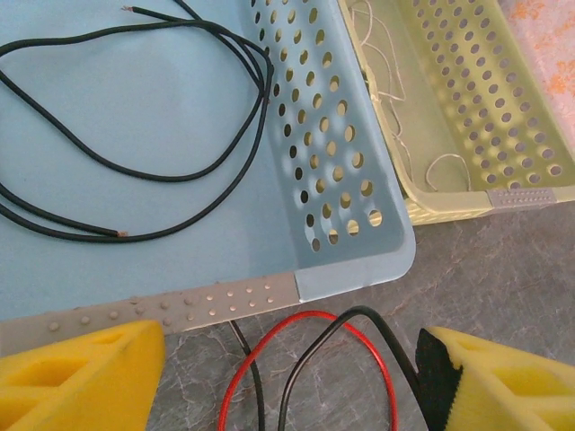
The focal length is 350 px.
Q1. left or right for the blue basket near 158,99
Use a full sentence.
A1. The lateral correction needed for the blue basket near 158,99 is to the left.

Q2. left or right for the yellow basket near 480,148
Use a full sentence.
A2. The lateral correction needed for the yellow basket near 480,148 is to the right.

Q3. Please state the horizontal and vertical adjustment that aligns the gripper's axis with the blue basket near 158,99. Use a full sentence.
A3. To center the blue basket near 158,99 on the tool axis, the gripper moves 3.0 inches to the left and 1.7 inches up.

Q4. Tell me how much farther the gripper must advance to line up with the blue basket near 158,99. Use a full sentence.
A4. Ignoring sideways offset, the blue basket near 158,99 is ahead of the fingertips along the gripper's pointing direction by 5.7 inches.

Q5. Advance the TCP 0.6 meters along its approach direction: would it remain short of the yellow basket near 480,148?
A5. nope

